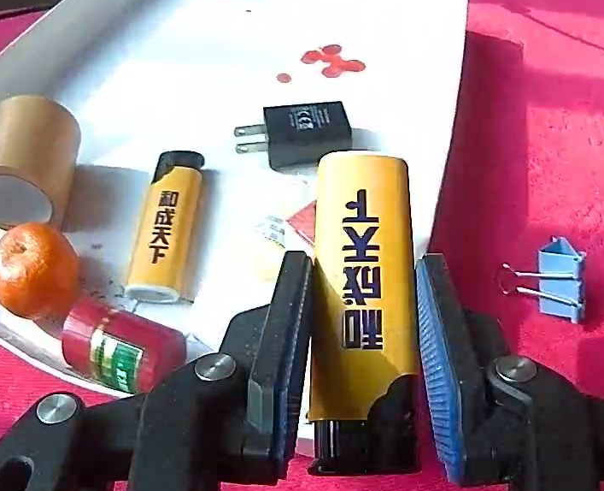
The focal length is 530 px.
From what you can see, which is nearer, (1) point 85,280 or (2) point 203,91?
(1) point 85,280

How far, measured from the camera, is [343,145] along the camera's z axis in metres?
0.249

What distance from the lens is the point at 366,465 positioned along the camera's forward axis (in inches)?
4.10

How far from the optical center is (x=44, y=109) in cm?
22.1

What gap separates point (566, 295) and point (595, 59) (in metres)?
0.221

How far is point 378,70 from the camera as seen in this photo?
306 mm

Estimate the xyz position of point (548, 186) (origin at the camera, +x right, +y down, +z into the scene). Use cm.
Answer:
(12.7, -2.7, 25.1)

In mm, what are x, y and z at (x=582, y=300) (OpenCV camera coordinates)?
(114, 27, 195)

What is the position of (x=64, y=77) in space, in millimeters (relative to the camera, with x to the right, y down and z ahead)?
(-156, -100, 302)

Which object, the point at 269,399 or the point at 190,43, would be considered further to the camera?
the point at 190,43

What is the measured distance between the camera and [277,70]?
306mm

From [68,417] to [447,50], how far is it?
0.314 m

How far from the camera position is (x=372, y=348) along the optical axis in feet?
0.363

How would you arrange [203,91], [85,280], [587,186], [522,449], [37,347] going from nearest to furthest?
1. [522,449]
2. [37,347]
3. [85,280]
4. [587,186]
5. [203,91]

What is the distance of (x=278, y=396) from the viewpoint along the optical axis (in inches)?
3.15

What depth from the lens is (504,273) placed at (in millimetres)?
223

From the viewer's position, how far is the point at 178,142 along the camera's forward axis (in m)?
0.268

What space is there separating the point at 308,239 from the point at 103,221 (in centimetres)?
11.7

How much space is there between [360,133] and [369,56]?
0.243 feet

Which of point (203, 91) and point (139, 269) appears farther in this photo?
point (203, 91)

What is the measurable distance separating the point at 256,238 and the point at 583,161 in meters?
0.183

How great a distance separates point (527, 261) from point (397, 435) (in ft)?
0.491

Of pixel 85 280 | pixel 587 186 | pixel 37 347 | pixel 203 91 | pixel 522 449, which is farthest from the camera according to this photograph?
pixel 203 91
